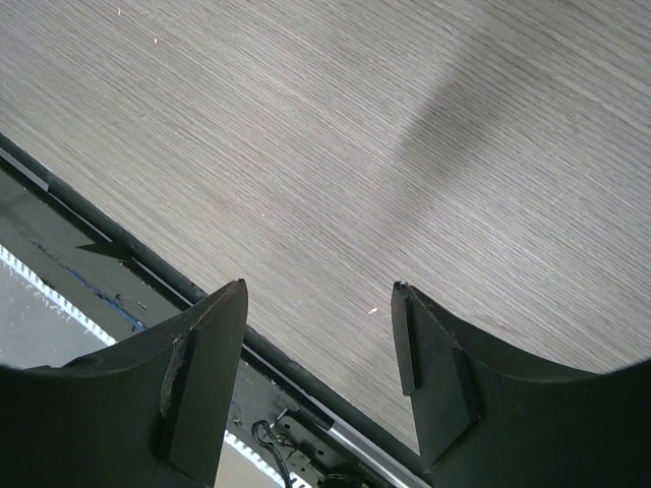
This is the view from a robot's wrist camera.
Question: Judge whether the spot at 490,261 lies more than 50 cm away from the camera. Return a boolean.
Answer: false

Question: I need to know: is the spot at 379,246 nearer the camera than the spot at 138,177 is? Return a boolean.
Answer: true

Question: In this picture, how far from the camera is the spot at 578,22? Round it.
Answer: 19 cm

